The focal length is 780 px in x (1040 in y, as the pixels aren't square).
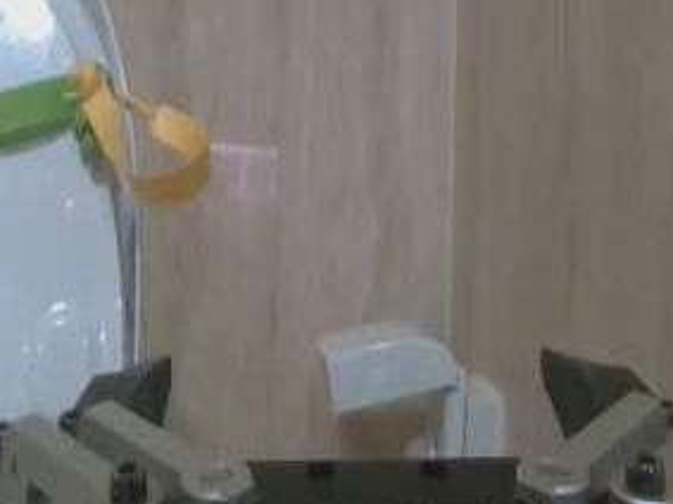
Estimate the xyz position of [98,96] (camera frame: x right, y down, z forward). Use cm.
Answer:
(-13.9, -6.9, 44.2)

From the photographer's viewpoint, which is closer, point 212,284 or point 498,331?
point 498,331

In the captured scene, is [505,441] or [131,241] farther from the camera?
[505,441]

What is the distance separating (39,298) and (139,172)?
76mm

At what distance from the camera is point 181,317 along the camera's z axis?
80.6cm

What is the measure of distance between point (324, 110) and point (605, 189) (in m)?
0.371

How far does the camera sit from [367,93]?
2.748ft

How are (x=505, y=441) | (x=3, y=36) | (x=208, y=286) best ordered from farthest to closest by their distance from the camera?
(x=208, y=286) > (x=505, y=441) > (x=3, y=36)

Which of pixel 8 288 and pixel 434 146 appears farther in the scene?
pixel 434 146

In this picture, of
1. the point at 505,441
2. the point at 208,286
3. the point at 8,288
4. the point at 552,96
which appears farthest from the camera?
the point at 208,286

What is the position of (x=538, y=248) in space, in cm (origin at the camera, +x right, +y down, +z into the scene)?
(16.7, -0.4, 63.4)

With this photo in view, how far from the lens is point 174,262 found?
2.639ft

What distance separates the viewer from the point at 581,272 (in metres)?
0.562

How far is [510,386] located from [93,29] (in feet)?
1.381

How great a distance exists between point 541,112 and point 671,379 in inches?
8.91

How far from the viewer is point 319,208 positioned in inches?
32.72

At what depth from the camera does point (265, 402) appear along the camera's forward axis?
825 mm

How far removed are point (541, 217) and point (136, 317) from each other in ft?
1.139

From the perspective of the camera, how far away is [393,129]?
84.4 cm

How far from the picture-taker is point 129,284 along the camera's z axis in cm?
43.5

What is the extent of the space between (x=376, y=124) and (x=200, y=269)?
0.224 m

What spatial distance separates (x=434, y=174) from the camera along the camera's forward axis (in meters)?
0.853

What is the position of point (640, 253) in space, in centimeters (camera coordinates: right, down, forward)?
(19.3, -0.1, 48.7)
